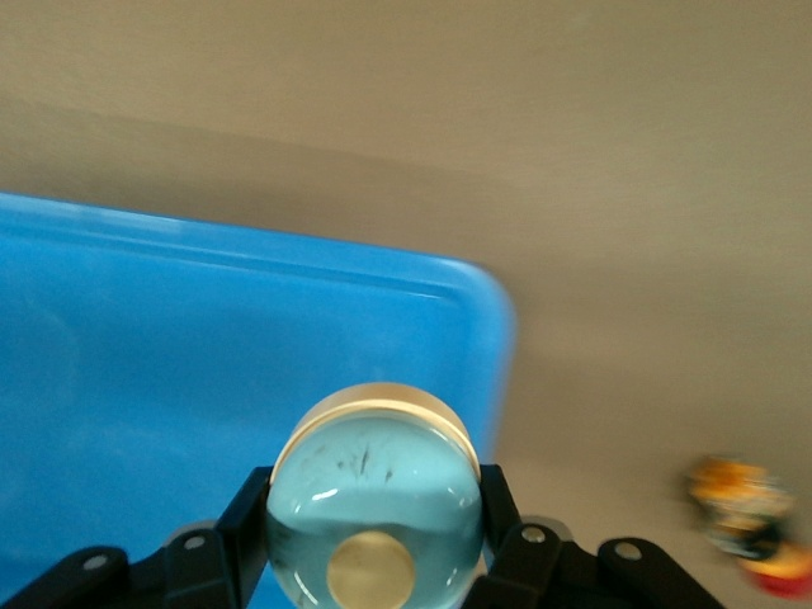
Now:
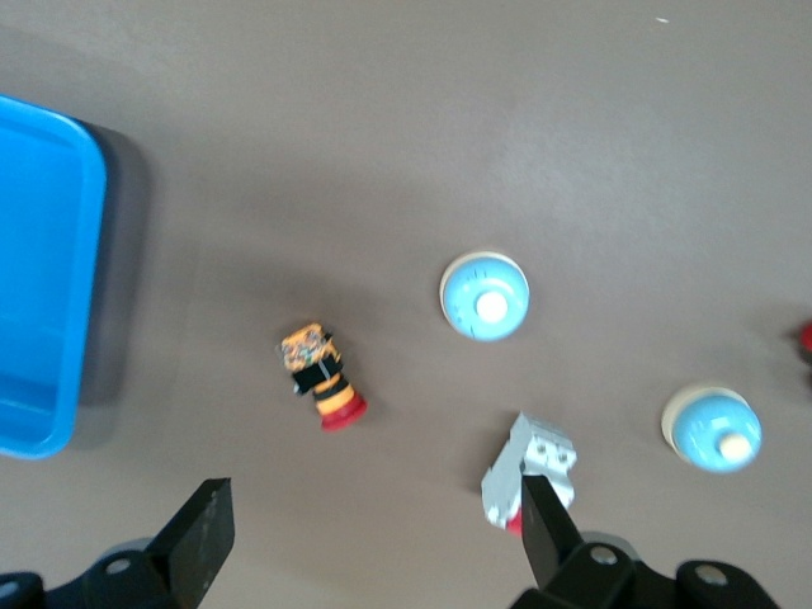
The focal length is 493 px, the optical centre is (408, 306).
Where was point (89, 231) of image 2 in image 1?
[486, 405]
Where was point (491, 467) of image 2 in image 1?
out of view
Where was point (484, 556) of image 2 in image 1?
out of view
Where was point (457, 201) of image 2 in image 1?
out of view
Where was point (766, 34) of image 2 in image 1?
out of view
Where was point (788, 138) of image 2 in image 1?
out of view
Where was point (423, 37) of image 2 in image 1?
out of view
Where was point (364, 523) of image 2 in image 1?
out of view
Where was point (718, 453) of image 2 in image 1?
out of view
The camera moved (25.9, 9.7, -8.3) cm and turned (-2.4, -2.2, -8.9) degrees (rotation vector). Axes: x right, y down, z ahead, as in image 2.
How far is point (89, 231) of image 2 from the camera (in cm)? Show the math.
Same point in image 1: (486, 405)
Lens distortion: small
Corrected for the turn = (486, 405) rotated by (2.4, 2.2, 8.9) degrees = (490, 397)
Shift in x = 490 - 89 = 401 px
Pixels from centre = 490 - 408 = 82 px
Depth = (focal length × move right - pixels from centre × move ahead) / shift = (493 × 25.9 - 82 × (-8.3)) / 401 = (12768.7 - (-680.6)) / 401 = 13449.3 / 401 = 33.5 cm
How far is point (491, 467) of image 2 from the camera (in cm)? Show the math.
Same point in image 1: out of view, so can't triangulate
Depth by eye ≈ 40.2 cm
